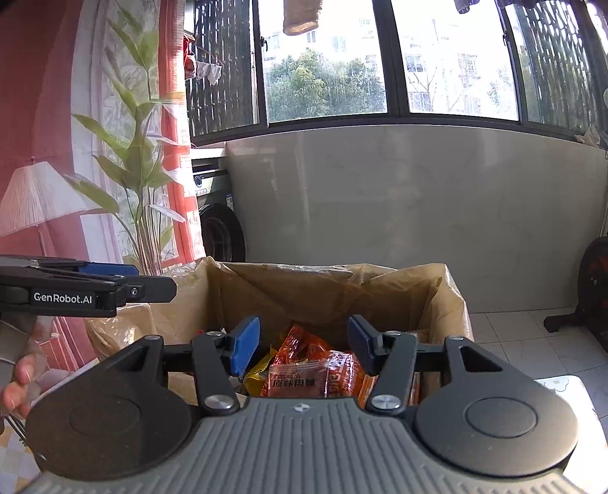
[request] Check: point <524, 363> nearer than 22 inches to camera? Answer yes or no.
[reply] No
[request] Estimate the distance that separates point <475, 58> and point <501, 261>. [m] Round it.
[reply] 1.10
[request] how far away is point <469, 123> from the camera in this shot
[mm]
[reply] 1160
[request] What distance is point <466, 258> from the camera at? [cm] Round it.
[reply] 126
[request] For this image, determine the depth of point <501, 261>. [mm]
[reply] 1210
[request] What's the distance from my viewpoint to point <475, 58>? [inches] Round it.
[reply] 41
